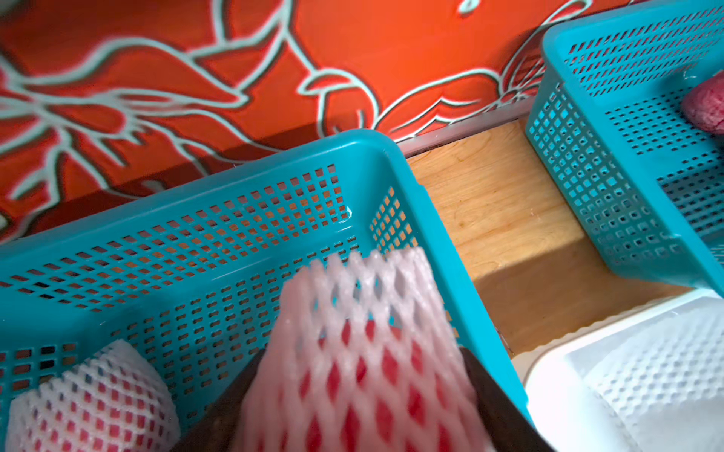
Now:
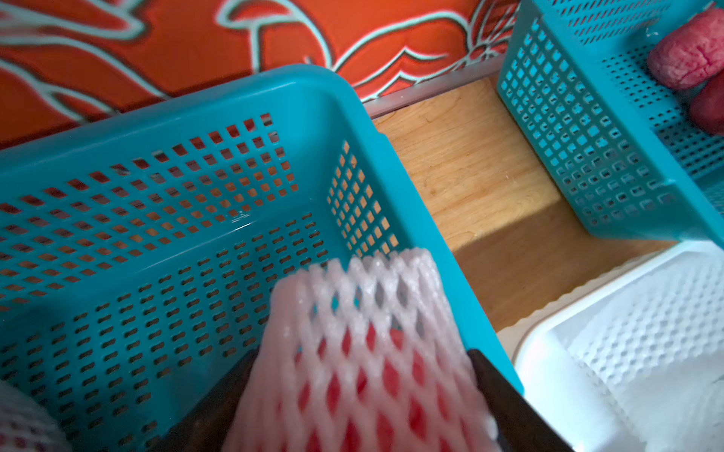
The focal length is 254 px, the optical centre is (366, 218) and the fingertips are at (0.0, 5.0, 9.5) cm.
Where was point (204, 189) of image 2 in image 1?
[279, 216]
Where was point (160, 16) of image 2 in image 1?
[260, 92]
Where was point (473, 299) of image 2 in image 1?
[483, 312]
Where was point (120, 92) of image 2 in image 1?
[223, 141]
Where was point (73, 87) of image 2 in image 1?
[195, 140]
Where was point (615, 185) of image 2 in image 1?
[632, 231]
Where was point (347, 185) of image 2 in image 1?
[389, 219]
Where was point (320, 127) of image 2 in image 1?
[370, 173]
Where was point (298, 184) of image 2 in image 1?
[348, 213]
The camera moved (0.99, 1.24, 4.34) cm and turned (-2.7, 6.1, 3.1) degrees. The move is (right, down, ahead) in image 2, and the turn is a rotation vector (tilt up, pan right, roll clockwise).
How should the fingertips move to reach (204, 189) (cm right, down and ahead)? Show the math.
Same point in image 1: (279, 216)
Lens distortion: small
Corrected for the turn = (279, 216) rotated by (2.7, -6.1, -3.1) degrees = (247, 209)
Disparity in x = 247 - 204 = 43 px
Pixels from centre = 247 - 366 = -119 px
Depth = (focal length × move right - pixels from centre × move ahead) / disparity = (254 × 0.99 - (-119) × 4.34) / 43 = (251.46 - (-516.46)) / 43 = 767.92 / 43 = 17.9 cm
Right of the camera = (x - centre x) × depth / focal length = (204 - 366) × 17.9 / 254 = -11.4 cm
Down from the camera = (y - centre y) × depth / focal length = (189 - 218) × 17.9 / 254 = -2.0 cm
Offset = (right, down, depth) - fingertips = (-11.4, -2.0, 17.9) - (0.0, 5.0, 9.5) = (-11.4, -7.0, 8.4) cm
Between the fingers? no
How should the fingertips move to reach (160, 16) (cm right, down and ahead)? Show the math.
Same point in image 1: (260, 92)
Lens distortion: small
Corrected for the turn = (260, 92) rotated by (2.7, -6.1, -3.1) degrees = (216, 76)
Disparity in y = 76 - 16 = 60 px
Pixels from centre = 76 - 218 = -142 px
Depth = (focal length × move down - pixels from centre × move ahead) / disparity = (254 × 1.24 - (-142) × 4.34) / 60 = (314.96 - (-616.28)) / 60 = 931.24 / 60 = 15.5 cm
Right of the camera ≈ -12.7 cm
Down from the camera ≈ -11.6 cm
Offset = (right, down, depth) - fingertips = (-12.7, -11.6, 15.5) - (0.0, 5.0, 9.5) = (-12.7, -16.6, 6.0) cm
Between the fingers? no
